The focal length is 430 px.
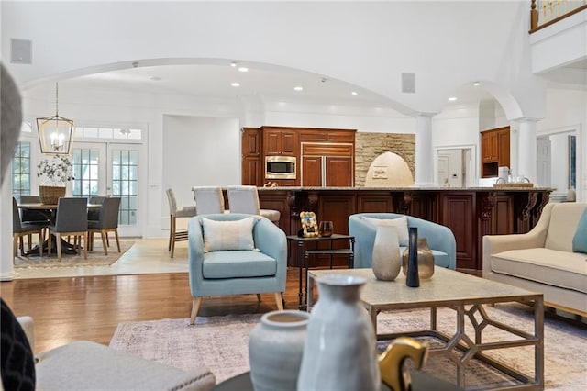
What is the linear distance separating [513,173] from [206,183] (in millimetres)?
6555

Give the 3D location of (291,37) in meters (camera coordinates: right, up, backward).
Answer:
(-0.03, 2.00, -5.46)

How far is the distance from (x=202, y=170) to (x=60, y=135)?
3.79 m

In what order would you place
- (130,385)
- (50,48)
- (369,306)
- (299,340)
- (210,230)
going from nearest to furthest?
1. (299,340)
2. (130,385)
3. (369,306)
4. (210,230)
5. (50,48)

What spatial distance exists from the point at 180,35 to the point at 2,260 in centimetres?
322

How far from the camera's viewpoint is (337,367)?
70 cm

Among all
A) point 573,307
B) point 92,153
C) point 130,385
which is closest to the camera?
point 130,385

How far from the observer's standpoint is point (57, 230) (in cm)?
614

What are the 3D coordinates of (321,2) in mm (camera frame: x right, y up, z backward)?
(361, 2490, -5562)

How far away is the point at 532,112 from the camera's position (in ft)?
20.8

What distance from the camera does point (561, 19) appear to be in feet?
18.6

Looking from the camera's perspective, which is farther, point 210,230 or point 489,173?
point 489,173

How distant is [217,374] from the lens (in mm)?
2264

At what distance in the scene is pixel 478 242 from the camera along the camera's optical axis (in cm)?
552

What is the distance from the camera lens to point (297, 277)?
494 cm

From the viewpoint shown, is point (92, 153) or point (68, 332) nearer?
point (68, 332)

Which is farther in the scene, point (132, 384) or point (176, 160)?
point (176, 160)

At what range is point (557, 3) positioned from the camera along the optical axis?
19.9ft

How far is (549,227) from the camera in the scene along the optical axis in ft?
12.4

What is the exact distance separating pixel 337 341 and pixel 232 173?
9920mm

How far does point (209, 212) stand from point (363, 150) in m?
5.37

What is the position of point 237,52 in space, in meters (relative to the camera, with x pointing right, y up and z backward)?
(-0.69, 1.75, -5.29)

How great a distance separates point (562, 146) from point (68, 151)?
9353mm
